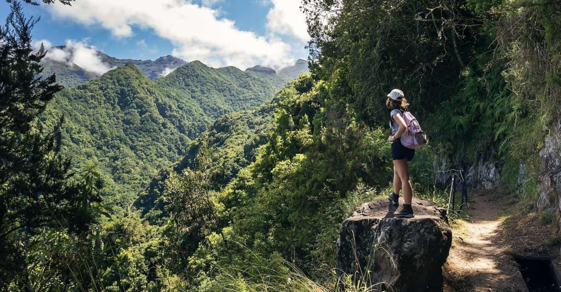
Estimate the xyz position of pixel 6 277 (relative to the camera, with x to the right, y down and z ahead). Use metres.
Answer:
(-2.35, 1.12, 2.94)

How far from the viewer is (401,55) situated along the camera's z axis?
1359 centimetres

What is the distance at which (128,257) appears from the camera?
33625mm

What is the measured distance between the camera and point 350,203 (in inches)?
267

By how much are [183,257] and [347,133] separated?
17956 mm

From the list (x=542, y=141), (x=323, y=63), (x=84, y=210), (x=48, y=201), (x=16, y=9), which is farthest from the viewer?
(x=323, y=63)

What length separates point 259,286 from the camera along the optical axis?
3059 millimetres

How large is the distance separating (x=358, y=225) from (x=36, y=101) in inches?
462

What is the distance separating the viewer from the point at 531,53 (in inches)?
218

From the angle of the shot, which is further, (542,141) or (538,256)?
(542,141)

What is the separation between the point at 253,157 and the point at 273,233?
185ft

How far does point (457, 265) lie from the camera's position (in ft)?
16.0

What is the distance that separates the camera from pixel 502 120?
10.4 metres

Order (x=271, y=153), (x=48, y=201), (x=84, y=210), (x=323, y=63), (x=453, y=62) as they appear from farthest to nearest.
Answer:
(x=271, y=153) → (x=323, y=63) → (x=453, y=62) → (x=48, y=201) → (x=84, y=210)

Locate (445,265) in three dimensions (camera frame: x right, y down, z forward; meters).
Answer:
(2.29, 1.66, 4.76)

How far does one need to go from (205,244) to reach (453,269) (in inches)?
693

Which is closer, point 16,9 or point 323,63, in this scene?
point 16,9

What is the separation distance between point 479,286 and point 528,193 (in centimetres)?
394

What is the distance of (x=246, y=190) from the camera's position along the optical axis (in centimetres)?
3023

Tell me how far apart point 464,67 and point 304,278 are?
12082 millimetres

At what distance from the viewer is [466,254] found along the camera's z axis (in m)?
5.29

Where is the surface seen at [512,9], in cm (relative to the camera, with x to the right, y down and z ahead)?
(394, -232, 583)

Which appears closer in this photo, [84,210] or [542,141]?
[84,210]
